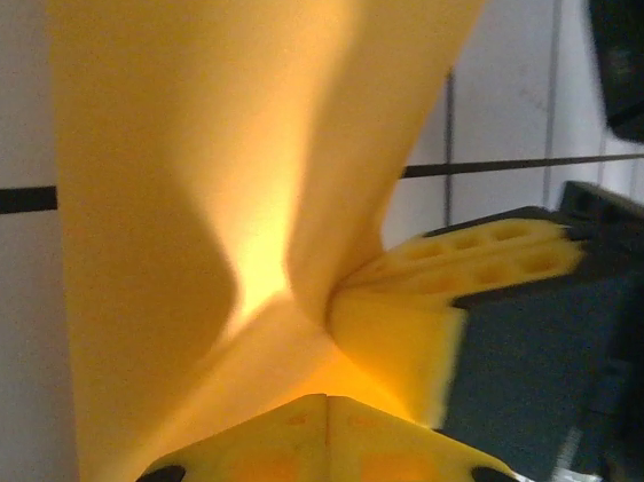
Looking at this photo, what's the depth of the orange-yellow paper at (194, 148)? No need to be exact. Reply in plain English. Relative to the camera, the orange-yellow paper at (194, 148) sits at a depth of 93 millimetres.
Of the two, the surface at (126, 220) and the surface at (258, 227), which is closest to the camera? Reply in plain English. Between the surface at (258, 227) and the surface at (126, 220), the nearer to the camera turns out to be the surface at (126, 220).
Estimate the distance that separates the orange-yellow paper at (194, 148) and the surface at (258, 227). No need to be exact. Reply in plain English. The distance from the orange-yellow paper at (194, 148) to the surface at (258, 227) is 24 millimetres.
More than 70 millimetres between the camera and the surface at (352, 393)? Yes.
Farther one, the surface at (60, 183) or the surface at (625, 381)? Reply in plain English. Between the surface at (60, 183) and the surface at (625, 381), the object deeper in the scene is the surface at (625, 381).
Between the surface at (60, 183) and the surface at (625, 381), how far is it? No need to be exact. Reply in plain English. Straight-line distance, the surface at (625, 381) to the surface at (60, 183): 126 millimetres.
From where this photo was taken, how far away is the surface at (151, 162)? No need to be exact. Reply in plain English. Relative to the camera, the surface at (151, 162) sits at a depth of 87 millimetres.
